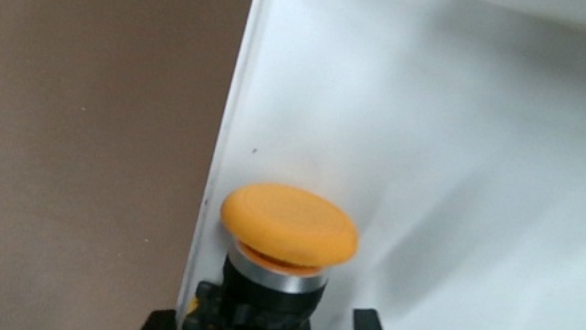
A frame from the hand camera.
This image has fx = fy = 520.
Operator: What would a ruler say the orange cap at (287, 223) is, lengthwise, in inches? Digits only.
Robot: 1.5
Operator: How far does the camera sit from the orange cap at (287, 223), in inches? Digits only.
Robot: 5.3
